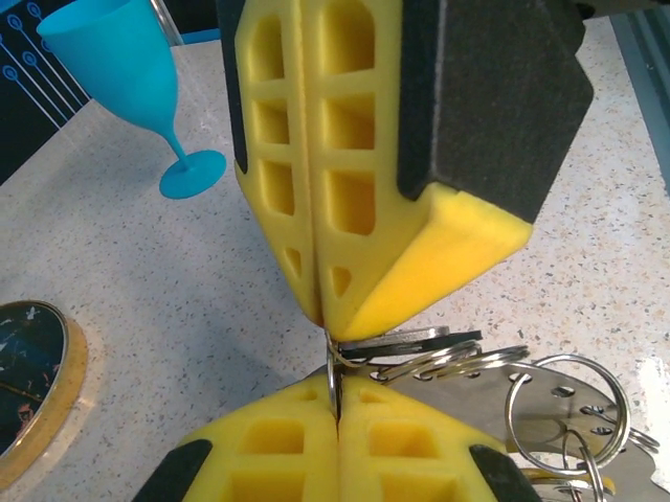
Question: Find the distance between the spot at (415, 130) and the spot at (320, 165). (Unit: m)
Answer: 0.019

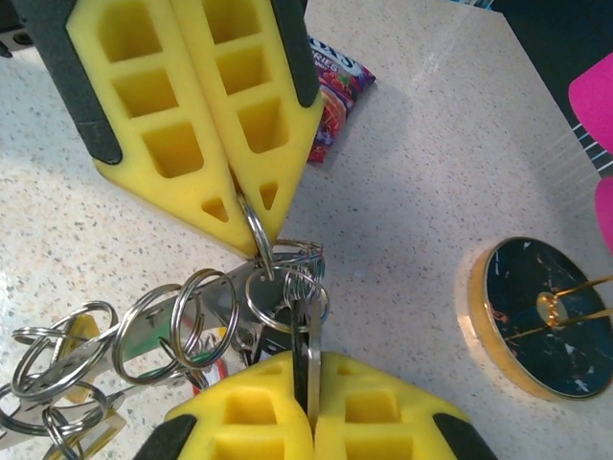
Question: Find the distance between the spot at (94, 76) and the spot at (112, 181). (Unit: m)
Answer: 0.020

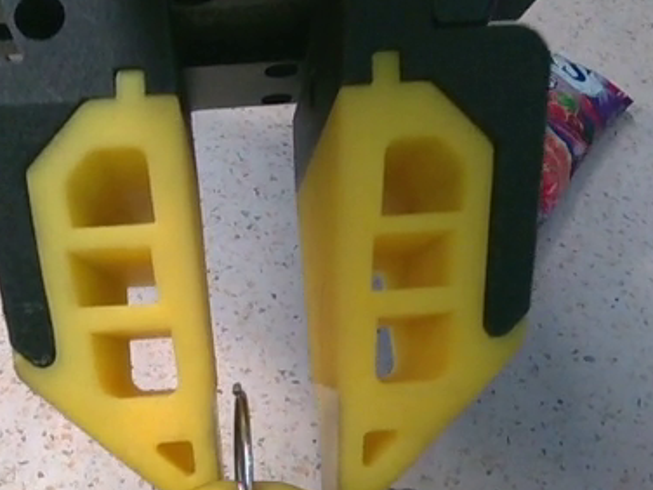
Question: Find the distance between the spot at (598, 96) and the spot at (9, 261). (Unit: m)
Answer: 0.374

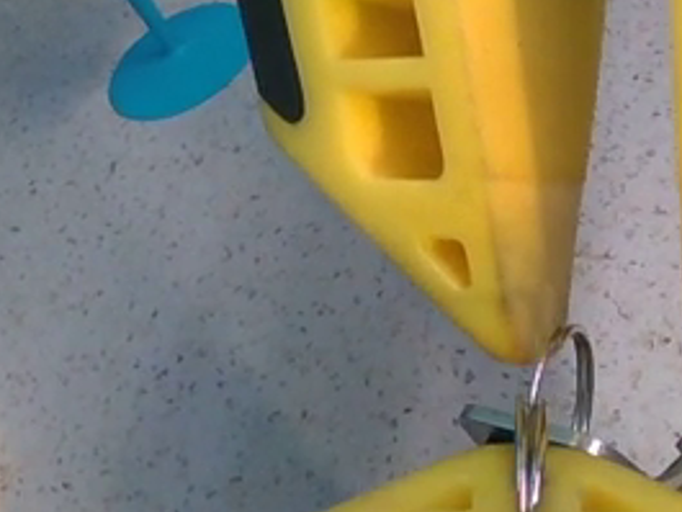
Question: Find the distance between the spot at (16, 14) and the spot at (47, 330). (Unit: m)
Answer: 0.239

